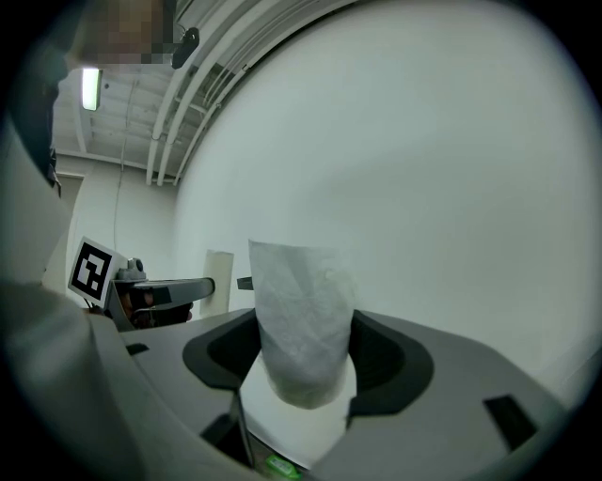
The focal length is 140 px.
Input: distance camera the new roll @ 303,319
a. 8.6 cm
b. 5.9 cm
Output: a. 8.6 cm
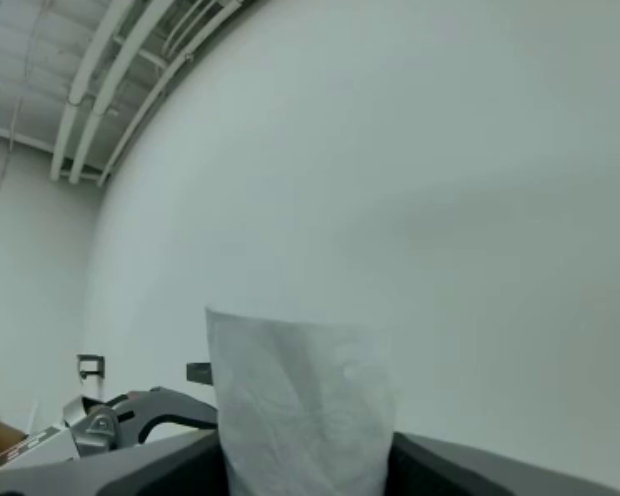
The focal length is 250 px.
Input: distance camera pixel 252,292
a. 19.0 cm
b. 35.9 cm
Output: b. 35.9 cm
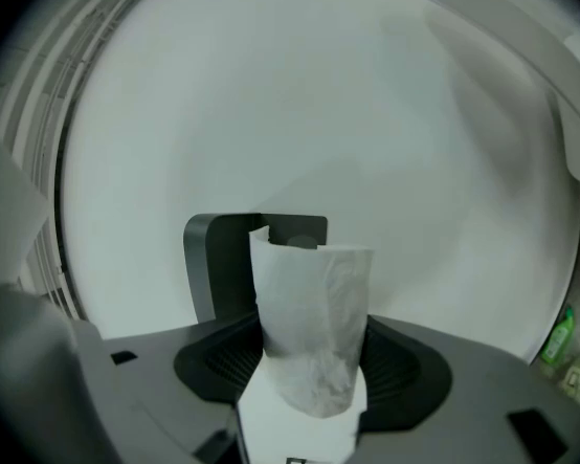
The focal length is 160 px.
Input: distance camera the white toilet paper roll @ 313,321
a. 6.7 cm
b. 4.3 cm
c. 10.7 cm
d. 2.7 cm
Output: a. 6.7 cm
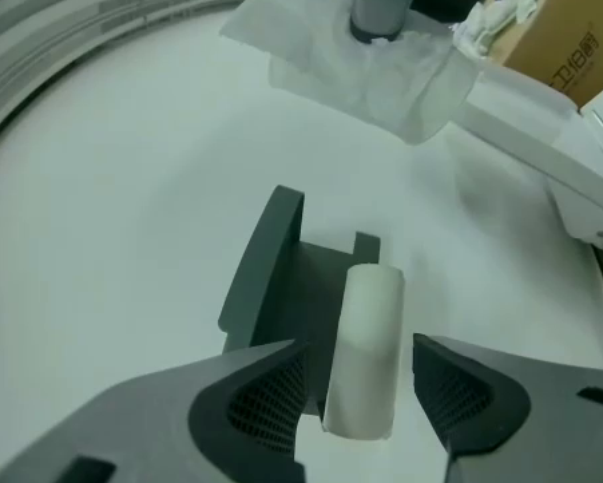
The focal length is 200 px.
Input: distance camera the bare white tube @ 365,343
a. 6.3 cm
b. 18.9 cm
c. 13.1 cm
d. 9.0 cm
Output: d. 9.0 cm
